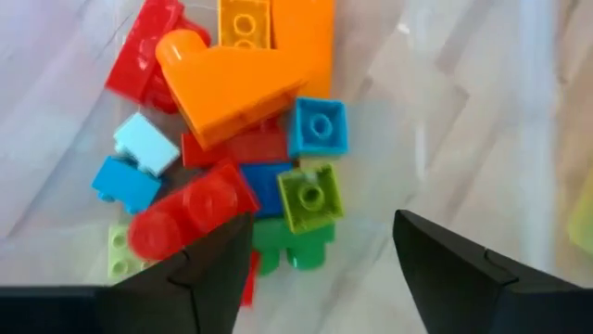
Input: Starting a slow downward pan at the top of the picture, which would a viewer see before the other: the orange block at (235,84) or the red block at (217,198)?
Output: the orange block
Input: If pixel rows were numbered from the bottom of the photo upward, which of the red block at (217,198) or the orange block at (235,84) would sit on a lower-numbered row?
Output: the red block
